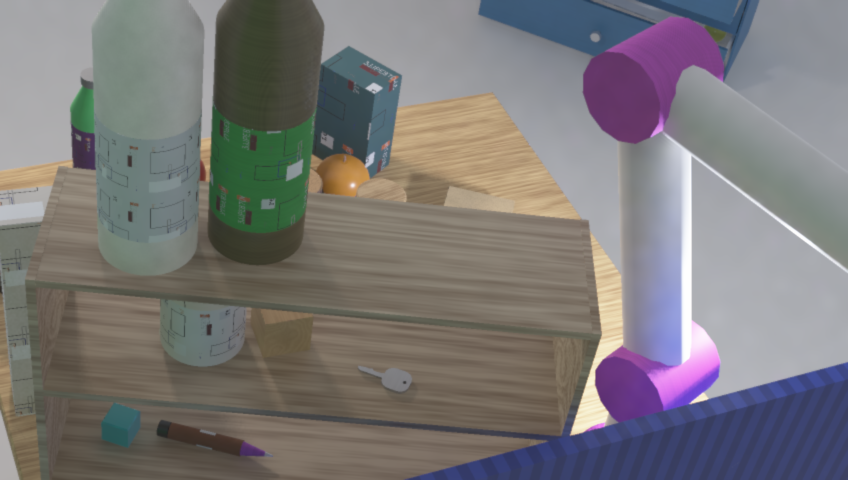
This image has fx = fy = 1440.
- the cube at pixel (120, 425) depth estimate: 1.5 metres.
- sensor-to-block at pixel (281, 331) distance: 1.4 metres.
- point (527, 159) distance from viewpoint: 2.2 metres.
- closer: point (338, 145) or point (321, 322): Point (321, 322).
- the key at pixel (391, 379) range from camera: 1.4 metres.
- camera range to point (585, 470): 1.4 metres.
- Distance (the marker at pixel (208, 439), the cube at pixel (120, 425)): 0.1 metres.
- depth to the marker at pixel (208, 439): 1.5 metres.
